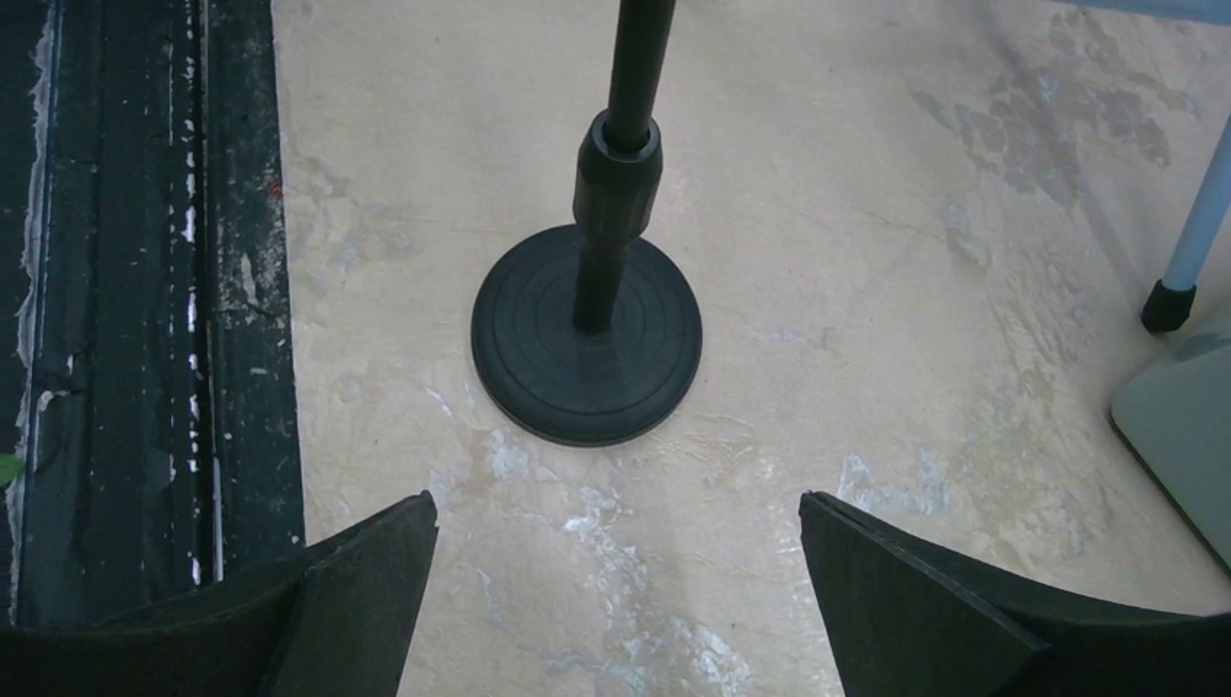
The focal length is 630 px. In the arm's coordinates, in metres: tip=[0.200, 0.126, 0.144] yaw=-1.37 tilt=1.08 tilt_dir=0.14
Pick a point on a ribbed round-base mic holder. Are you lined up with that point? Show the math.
Ribbed round-base mic holder: at (587, 315)
Spot straight below the gripper: (578, 544)
Gap right in the image ≈ 0.000 m
Gap up in the image ≈ 0.093 m
Image right, in the arm's axes = (cos(yaw), sin(yaw)) = (cos(-1.37), sin(-1.37)) = (0.199, -0.980)
Image up, in the arm's axes = (-sin(yaw), cos(yaw)) = (0.980, 0.199)
Move = gap right × image right + gap up × image up = 0.000 × (0.199, -0.980) + 0.093 × (0.980, 0.199) = (0.091, 0.019) m
New position = tip + move = (0.200, 0.126) + (0.091, 0.019) = (0.291, 0.145) m
Length of the move = √(0.091² + 0.019²) = 0.093 m
Lined up (within 0.02 m)? 0.093 ≥ 0.02, so no
